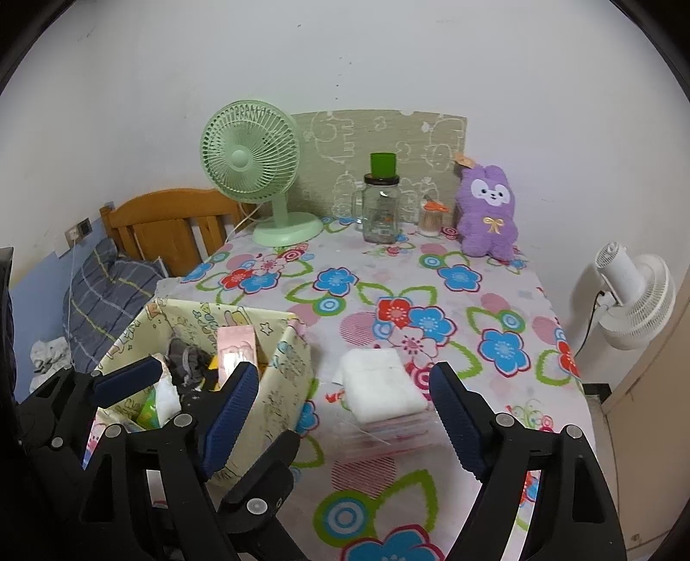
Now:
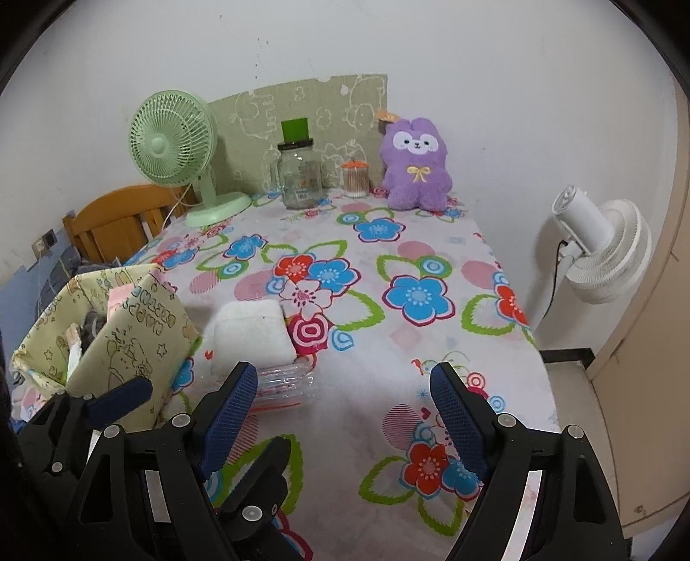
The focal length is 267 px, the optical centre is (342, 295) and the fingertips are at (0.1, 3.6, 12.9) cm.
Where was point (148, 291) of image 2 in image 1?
[291, 345]
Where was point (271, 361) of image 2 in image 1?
[409, 410]
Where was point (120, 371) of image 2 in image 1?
[271, 431]
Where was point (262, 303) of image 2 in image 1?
[385, 353]
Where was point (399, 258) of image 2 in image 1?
[484, 311]
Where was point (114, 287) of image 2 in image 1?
[223, 326]
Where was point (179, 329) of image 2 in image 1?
[306, 375]
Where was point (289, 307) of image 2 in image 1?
[402, 355]
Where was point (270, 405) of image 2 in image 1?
[408, 448]
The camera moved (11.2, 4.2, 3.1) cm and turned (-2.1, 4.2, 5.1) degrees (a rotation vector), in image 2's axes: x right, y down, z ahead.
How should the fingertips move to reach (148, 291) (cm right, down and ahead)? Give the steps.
In image 1: (291, 345)
Lens distortion: too large to triangulate
Estimated depth ≈ 18.4 cm
Right of the camera ≈ -16.7 cm
Down from the camera ≈ -0.3 cm
Offset = (right, down, depth) - fingertips = (-16.7, -0.3, 18.4) - (0.1, 3.6, 12.9) = (-16.8, -3.9, 5.5) cm
Between the fingers? no
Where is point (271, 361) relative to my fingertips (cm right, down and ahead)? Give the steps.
In image 1: (409, 410)
Lens distortion: too large to triangulate
Estimated depth ≈ 20.6 cm
Right of the camera ≈ -5.8 cm
Down from the camera ≈ 5.4 cm
Offset = (right, down, depth) - fingertips = (-5.8, 5.4, 20.6) - (0.1, 3.6, 12.9) = (-5.9, 1.8, 7.7) cm
Between the fingers? no
